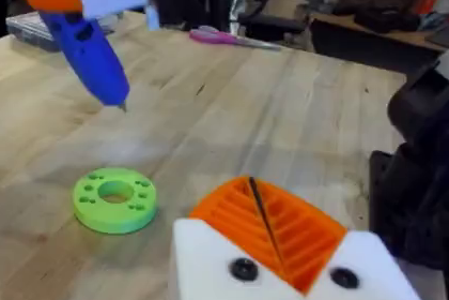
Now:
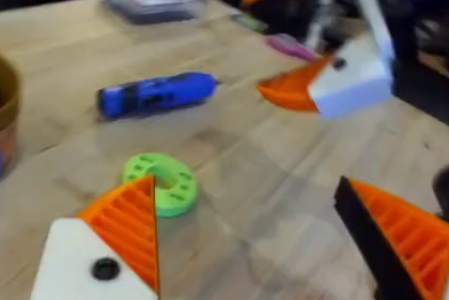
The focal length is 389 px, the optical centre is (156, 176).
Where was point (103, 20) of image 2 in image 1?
[19, 56]
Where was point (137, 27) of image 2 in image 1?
[56, 53]
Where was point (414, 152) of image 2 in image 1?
[358, 100]
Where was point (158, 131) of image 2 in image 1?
[103, 148]
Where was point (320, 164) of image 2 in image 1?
[274, 136]
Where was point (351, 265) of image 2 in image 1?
[337, 225]
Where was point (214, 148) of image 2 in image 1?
[165, 149]
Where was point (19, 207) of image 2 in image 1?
out of view
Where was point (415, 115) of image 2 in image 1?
[347, 67]
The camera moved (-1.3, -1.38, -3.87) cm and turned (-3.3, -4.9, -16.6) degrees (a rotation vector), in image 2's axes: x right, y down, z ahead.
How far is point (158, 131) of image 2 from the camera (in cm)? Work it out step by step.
In image 1: (103, 148)
Lens distortion: small
With the camera's turn undone = (103, 148) rotated by (3.3, 4.9, 16.6) degrees = (149, 117)
Parallax in y = 117 - 131 = -14 px
Pixels from centre = 117 - 176 = -59 px
Depth = (focal length * move down - pixels from centre * move ahead) / parallax = (389 * (-1.38) - (-59) * (-3.87)) / (-14) = (-536.82 - 228.33) / (-14) = -765.15 / (-14) = 54.7 cm
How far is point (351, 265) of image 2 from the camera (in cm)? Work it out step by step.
In image 1: (337, 225)
Lens distortion: small
With the camera's turn undone = (337, 225) rotated by (3.3, 4.9, 16.6) degrees = (357, 260)
Parallax in x = 357 - 351 = 6 px, too small to triangulate
Depth ~ 46.3 cm
